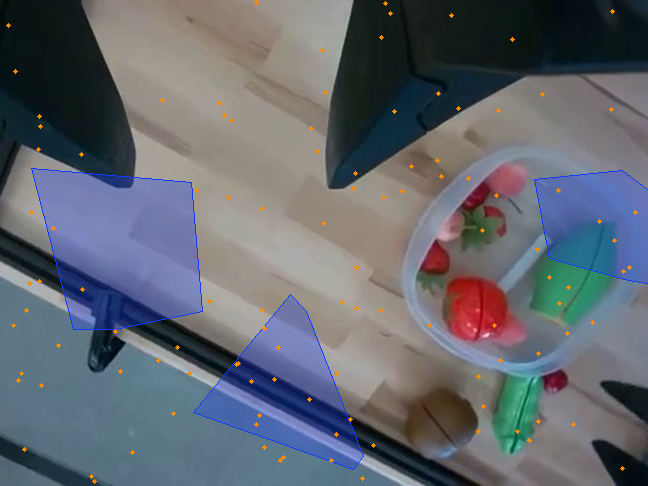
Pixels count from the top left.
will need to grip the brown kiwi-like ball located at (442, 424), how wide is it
6.7 centimetres.
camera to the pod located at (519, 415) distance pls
39.7 centimetres.
